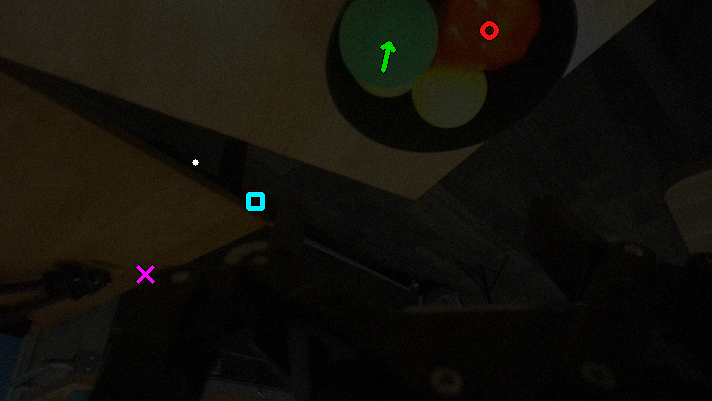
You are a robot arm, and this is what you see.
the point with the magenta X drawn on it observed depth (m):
1.1
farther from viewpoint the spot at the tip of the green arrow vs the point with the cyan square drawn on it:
point with the cyan square drawn on it
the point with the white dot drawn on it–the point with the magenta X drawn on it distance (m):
0.8
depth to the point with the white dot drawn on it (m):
1.8
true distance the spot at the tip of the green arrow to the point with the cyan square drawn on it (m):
1.8
